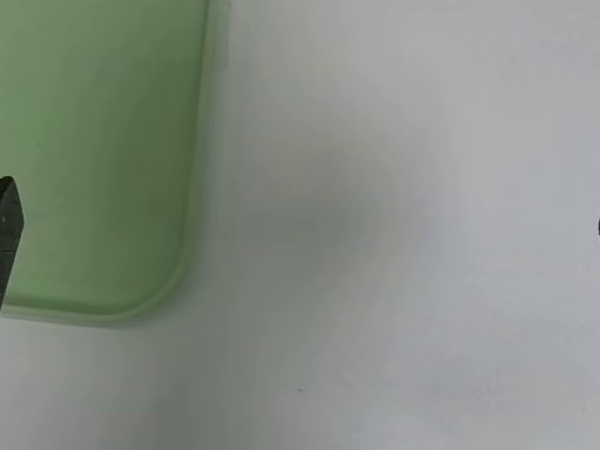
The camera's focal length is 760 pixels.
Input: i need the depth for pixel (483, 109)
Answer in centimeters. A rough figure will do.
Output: 31
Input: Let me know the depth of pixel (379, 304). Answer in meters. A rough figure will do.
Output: 0.30
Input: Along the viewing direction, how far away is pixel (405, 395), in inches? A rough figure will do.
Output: 12
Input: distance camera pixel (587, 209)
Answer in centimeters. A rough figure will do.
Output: 30
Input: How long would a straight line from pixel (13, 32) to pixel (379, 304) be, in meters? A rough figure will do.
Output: 0.20
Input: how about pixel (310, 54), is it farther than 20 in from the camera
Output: nope
